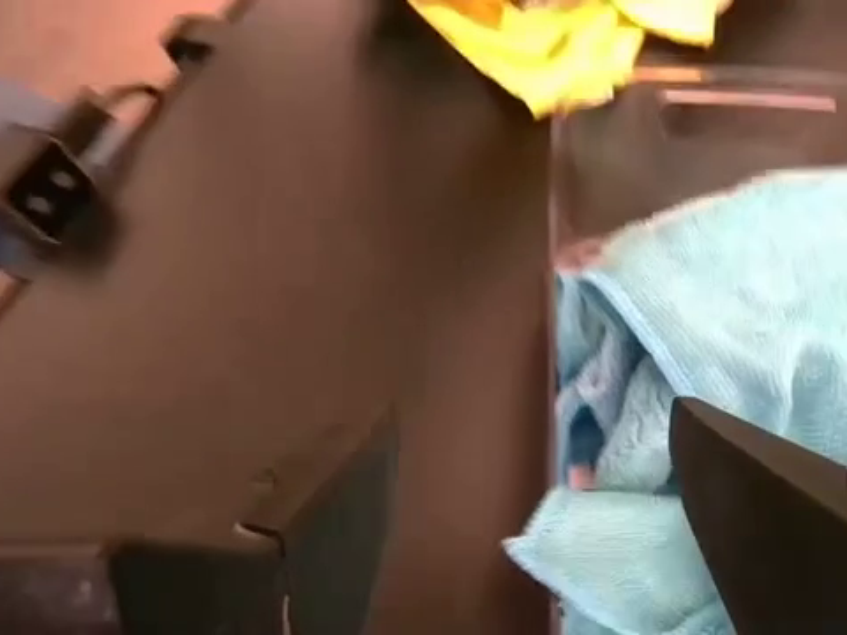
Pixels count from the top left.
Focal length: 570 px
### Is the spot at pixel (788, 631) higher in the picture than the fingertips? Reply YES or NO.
NO

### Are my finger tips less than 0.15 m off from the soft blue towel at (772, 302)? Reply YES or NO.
YES

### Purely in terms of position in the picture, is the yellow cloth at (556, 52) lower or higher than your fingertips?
higher

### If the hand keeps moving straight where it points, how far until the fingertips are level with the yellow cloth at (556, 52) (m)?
0.301 m

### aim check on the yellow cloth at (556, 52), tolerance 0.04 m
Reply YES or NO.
NO

